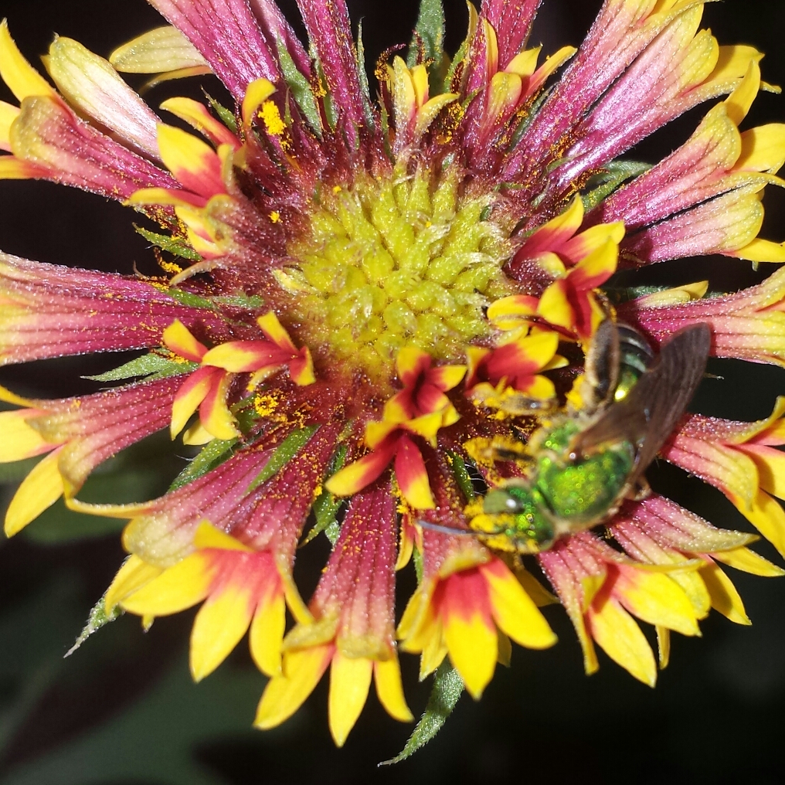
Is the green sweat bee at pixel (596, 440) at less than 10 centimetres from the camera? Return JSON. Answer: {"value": true}
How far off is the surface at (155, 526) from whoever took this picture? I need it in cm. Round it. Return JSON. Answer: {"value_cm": 6}
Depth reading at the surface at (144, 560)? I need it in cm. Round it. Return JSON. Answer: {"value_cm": 6}
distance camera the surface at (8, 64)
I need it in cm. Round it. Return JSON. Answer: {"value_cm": 6}
